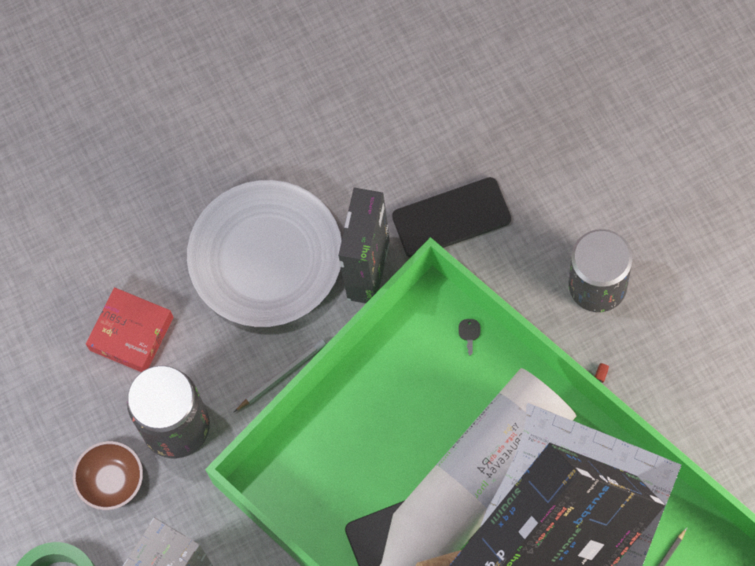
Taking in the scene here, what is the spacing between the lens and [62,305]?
2.693 m

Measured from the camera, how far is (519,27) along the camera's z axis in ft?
9.144

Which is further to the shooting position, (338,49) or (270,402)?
(338,49)

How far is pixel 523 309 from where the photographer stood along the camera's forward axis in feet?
8.722

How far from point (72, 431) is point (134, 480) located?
10.6cm

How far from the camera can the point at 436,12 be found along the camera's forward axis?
2.800 meters

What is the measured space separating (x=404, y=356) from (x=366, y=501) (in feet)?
0.629

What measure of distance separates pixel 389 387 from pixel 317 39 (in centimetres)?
49.3

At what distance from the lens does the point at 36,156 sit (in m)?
2.762

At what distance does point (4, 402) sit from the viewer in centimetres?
265.4

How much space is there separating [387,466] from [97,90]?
644 millimetres

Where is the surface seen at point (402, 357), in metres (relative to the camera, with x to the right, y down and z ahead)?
(0.031, 0.093, 2.643)

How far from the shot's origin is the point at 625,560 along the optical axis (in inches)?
94.13

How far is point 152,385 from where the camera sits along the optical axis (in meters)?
2.511

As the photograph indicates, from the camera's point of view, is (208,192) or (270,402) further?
(208,192)

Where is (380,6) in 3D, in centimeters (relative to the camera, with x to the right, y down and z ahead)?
(0.4, -36.8, 280.7)
